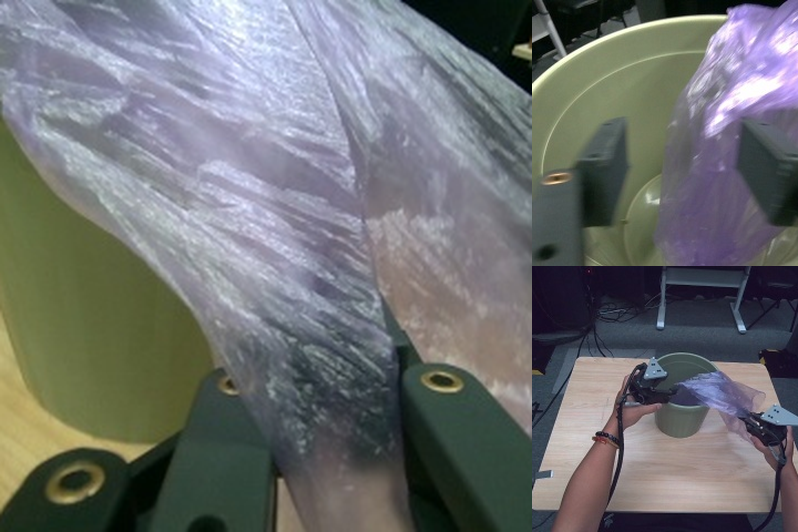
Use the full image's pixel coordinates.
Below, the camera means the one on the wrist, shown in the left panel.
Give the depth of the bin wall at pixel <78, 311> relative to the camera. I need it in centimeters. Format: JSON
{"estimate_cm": 19.2}
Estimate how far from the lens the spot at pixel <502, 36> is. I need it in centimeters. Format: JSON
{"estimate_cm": 141.2}
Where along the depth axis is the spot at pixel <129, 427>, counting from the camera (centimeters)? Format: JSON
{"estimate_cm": 24.2}
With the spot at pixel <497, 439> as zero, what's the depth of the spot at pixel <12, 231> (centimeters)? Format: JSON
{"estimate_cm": 11.8}
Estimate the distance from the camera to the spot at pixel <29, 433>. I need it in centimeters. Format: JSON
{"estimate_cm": 24.7}
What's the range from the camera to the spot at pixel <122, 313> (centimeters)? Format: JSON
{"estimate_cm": 19.2}
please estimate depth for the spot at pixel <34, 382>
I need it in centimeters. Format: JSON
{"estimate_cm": 24.7}
